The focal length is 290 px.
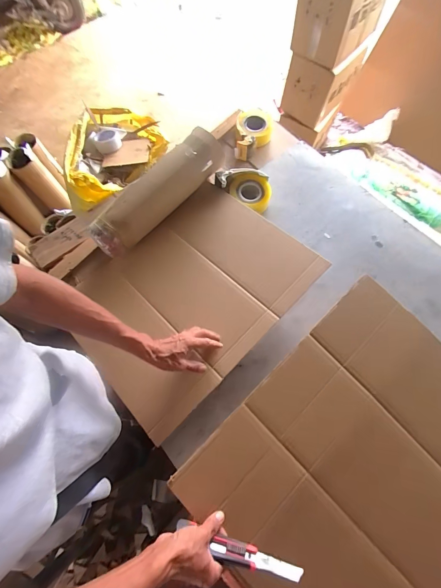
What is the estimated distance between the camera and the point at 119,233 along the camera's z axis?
778 millimetres

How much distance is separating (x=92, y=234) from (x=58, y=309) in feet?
1.098

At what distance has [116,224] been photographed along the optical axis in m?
0.770

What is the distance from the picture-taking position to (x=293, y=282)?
2.435 ft

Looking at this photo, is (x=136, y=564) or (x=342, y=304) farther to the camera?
(x=342, y=304)

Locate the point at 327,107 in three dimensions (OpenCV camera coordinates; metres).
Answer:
(0.558, -0.972, 1.498)

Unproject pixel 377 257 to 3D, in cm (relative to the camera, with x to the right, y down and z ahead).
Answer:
(45.3, -10.4, 83.0)

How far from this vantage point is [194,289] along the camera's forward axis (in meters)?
0.782

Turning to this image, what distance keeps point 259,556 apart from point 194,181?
2.762 ft

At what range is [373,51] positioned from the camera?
1.631 metres

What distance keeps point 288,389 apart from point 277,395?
24 mm

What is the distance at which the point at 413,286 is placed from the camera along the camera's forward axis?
2.584ft

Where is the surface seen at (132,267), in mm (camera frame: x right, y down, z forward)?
(-246, -75, 801)

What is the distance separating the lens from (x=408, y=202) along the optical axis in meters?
1.732

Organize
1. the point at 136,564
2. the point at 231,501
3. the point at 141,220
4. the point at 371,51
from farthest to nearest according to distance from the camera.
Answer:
1. the point at 371,51
2. the point at 141,220
3. the point at 231,501
4. the point at 136,564

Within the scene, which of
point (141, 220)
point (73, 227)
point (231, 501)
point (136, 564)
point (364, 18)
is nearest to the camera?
point (136, 564)

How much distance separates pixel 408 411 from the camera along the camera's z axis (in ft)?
1.838

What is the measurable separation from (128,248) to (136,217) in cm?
8.9

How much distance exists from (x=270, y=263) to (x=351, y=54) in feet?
3.848

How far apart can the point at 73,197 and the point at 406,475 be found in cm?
120.8

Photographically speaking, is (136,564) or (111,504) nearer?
(136,564)

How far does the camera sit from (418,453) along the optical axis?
1.778ft

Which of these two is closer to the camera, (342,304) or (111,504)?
(342,304)
